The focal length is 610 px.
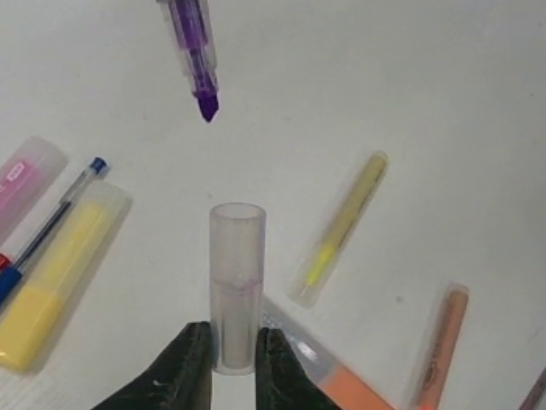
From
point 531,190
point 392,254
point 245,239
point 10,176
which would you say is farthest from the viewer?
point 531,190

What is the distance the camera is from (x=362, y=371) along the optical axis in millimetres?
337

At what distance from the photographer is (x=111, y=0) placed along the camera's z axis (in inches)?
16.94

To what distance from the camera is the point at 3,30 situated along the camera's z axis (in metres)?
0.403

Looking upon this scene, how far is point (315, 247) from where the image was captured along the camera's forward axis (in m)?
0.369

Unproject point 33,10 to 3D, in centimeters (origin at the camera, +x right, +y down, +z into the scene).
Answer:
(-16.0, -13.0, 41.6)

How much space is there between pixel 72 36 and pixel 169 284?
0.186 m

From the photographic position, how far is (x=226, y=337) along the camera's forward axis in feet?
0.463

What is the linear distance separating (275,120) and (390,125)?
0.259 feet

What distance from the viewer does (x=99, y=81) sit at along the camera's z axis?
15.65 inches

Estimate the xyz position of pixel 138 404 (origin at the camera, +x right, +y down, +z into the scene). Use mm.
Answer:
(-21, 31, 90)

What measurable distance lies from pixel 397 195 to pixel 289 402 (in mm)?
315

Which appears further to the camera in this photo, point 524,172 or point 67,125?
point 524,172

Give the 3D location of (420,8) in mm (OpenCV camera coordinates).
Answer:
(111, -147, 478)

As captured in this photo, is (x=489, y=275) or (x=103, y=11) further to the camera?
(x=103, y=11)

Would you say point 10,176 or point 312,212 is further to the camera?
point 312,212

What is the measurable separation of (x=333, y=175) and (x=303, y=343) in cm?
11.4

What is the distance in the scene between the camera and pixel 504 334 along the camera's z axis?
1.191ft

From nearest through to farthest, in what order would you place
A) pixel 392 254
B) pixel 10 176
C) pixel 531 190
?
pixel 10 176
pixel 392 254
pixel 531 190

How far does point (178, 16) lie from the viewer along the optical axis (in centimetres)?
12.6

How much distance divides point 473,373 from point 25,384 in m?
0.248

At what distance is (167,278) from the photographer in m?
0.344

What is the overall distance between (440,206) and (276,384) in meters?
0.317
